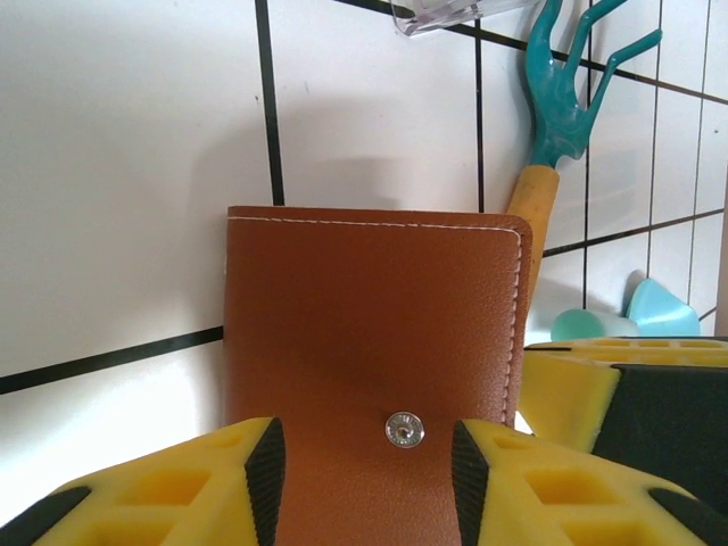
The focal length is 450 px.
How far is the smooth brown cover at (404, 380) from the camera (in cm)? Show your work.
Physical size ~ 7.2 cm
Edges: (226, 374), (517, 384)
Size in the image = sqrt((517 - 226)**2 + (384 - 374)**2) = 291 px
Depth = focal length * physical size / size in the image = 450 * 7.2 / 291 = 11.1 cm
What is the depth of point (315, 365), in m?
0.109
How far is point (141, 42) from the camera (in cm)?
10.9
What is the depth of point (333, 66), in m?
0.144
